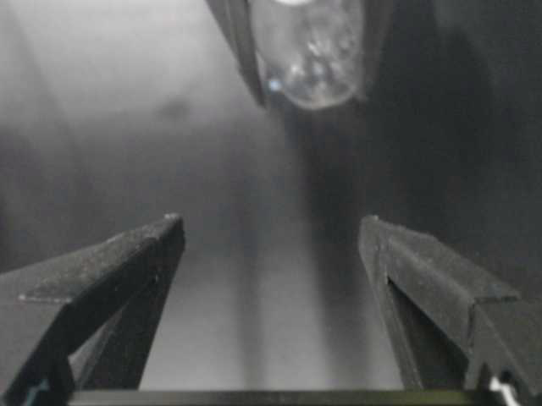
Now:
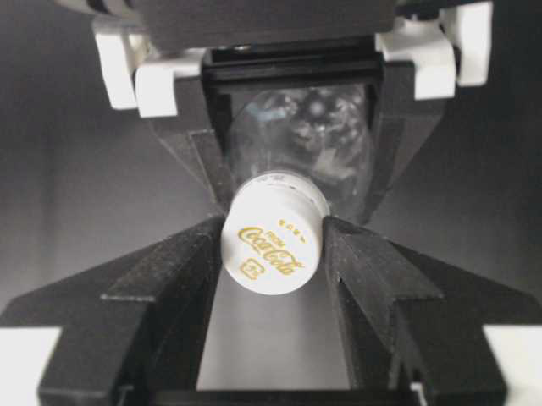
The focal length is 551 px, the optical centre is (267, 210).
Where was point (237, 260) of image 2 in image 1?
out of view
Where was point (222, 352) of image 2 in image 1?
[243, 309]
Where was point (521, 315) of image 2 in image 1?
on the gripper
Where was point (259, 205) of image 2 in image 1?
out of view
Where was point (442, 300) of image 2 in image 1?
on the gripper
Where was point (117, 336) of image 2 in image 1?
on the gripper
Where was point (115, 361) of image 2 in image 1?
on the gripper
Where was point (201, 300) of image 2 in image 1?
on the gripper
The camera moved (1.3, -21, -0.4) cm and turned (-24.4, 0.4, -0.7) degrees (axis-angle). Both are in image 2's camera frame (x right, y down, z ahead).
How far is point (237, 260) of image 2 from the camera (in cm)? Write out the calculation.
In image 1: out of view, so can't triangulate
Depth ~ 16.0 cm
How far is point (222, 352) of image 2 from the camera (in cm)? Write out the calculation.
In image 1: (243, 309)
Lens distortion: small
With the camera's turn undone = (243, 309) rotated by (24.4, -0.4, 0.7) degrees = (239, 70)
Parallax in y = 70 - 352 = -282 px
Pixels from centre = 70 - 210 = -140 px
Depth = (focal length * move down - pixels from centre * move ahead) / parallax = (551 * (-21) - (-140) * (-0.4)) / (-282) = (-11571 - 56) / (-282) = -11627 / (-282) = 41.2 cm
